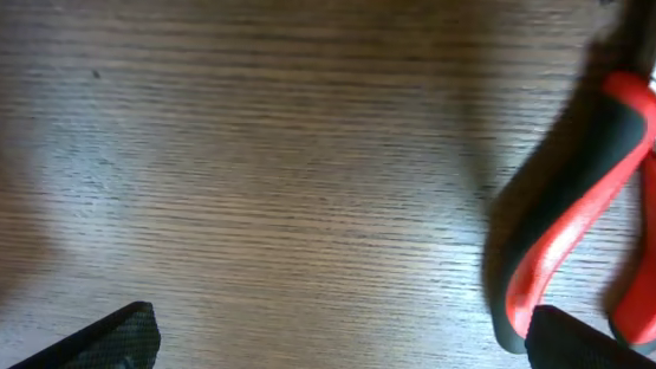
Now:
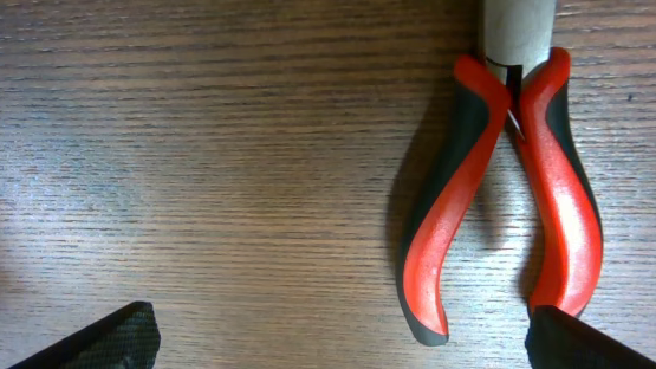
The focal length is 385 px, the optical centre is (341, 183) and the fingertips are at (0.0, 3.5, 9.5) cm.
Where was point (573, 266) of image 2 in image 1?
out of view
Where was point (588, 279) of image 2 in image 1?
out of view
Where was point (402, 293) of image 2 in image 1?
[499, 300]
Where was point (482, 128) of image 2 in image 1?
[635, 145]
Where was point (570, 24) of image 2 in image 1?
out of view
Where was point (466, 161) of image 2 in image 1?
[609, 176]
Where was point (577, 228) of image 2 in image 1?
out of view
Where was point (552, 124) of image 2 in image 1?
out of view
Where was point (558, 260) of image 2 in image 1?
out of view
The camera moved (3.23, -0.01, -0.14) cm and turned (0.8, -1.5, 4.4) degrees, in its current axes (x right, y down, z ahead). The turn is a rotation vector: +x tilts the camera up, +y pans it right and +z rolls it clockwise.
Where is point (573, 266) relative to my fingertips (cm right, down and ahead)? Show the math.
In image 1: out of view, so can't triangulate
Estimated depth ≈ 9.4 cm
Right of the camera = (x - centre x) × depth / focal length = (573 - 341) × 9.4 / 385 = 5.7 cm
Down from the camera = (y - centre y) × depth / focal length = (266 - 183) × 9.4 / 385 = 2.0 cm
Offset = (right, down, depth) - fingertips = (5.7, 2.0, 9.4) - (0.0, 3.5, 9.5) = (5.7, -1.5, -0.1) cm
Between the fingers? no
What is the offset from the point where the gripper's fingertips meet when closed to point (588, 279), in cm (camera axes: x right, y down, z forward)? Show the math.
In image 1: out of view, so can't triangulate
Estimated depth ≈ 9.6 cm
Right of the camera = (x - centre x) × depth / focal length = (588 - 341) × 9.6 / 385 = 6.2 cm
Down from the camera = (y - centre y) × depth / focal length = (279 - 183) × 9.6 / 385 = 2.4 cm
Offset = (right, down, depth) - fingertips = (6.2, 2.4, 9.6) - (0.0, 3.5, 9.5) = (6.2, -1.1, 0.1) cm
Between the fingers? no
